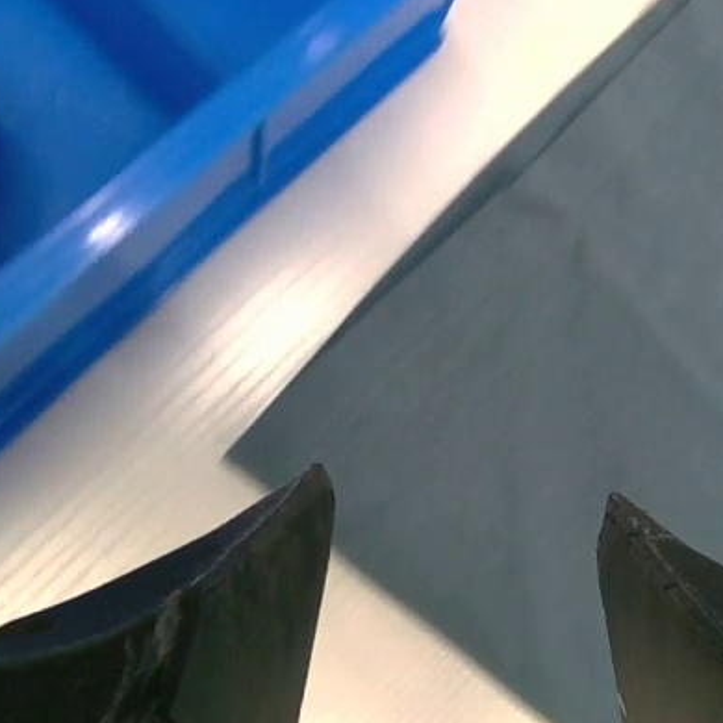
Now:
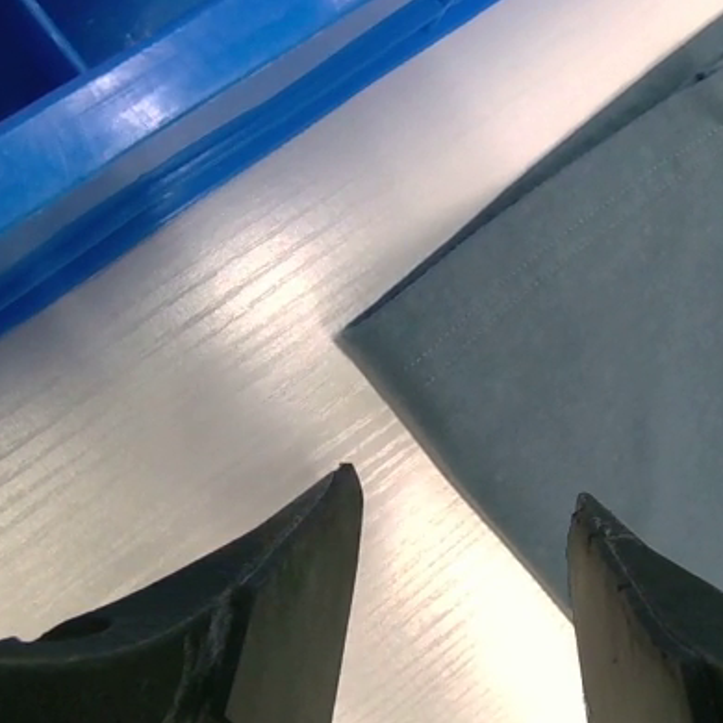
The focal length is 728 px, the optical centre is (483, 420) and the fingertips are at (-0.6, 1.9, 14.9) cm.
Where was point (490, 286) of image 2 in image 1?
[347, 393]
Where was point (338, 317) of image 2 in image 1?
[215, 447]
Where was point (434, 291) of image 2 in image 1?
[298, 407]
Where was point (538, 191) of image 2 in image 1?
[378, 308]
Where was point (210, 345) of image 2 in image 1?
[109, 491]
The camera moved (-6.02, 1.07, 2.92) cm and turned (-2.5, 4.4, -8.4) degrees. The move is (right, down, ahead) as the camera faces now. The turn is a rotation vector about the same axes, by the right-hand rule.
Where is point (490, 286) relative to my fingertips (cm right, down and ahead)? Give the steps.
Same point in image 1: (347, 393)
Lens distortion: small
Corrected for the turn = (347, 393) rotated by (2.5, -4.4, 8.4) degrees = (296, 336)
Shift in x = 296 - 490 = -194 px
Pixels from centre = 296 - 483 = -187 px
Depth = (focal length × move right - pixels from centre × move ahead) / shift = (728 × (-6.02) - (-187) × 2.92) / (-194) = (-4382.56 - (-546.04)) / (-194) = -3836.52 / (-194) = 19.8 cm
Right of the camera = (x - centre x) × depth / focal length = (490 - 483) × 19.8 / 728 = 0.2 cm
Down from the camera = (y - centre y) × depth / focal length = (286 - 420) × 19.8 / 728 = -3.6 cm
Offset = (right, down, depth) - fingertips = (0.2, -3.6, 19.8) - (-0.6, 1.9, 14.9) = (0.8, -5.5, 4.9) cm
Is that point where the fingertips would close? no
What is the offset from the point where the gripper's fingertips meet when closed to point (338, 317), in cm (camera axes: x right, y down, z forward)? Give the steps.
Same point in image 1: (215, 447)
Lens distortion: small
Corrected for the turn = (215, 447) rotated by (2.5, -4.4, 8.4) degrees = (151, 371)
Shift in x = 151 - 338 = -187 px
Pixels from centre = 151 - 483 = -332 px
Depth = (focal length × move right - pixels from centre × move ahead) / shift = (728 × (-6.02) - (-332) × 2.92) / (-187) = (-4382.56 - (-969.44)) / (-187) = -3413.12 / (-187) = 18.3 cm
Right of the camera = (x - centre x) × depth / focal length = (338 - 483) × 18.3 / 728 = -3.6 cm
Down from the camera = (y - centre y) × depth / focal length = (317 - 420) × 18.3 / 728 = -2.6 cm
Offset = (right, down, depth) - fingertips = (-3.6, -2.6, 18.3) - (-0.6, 1.9, 14.9) = (-3.0, -4.5, 3.4) cm
Is that point where the fingertips would close? no
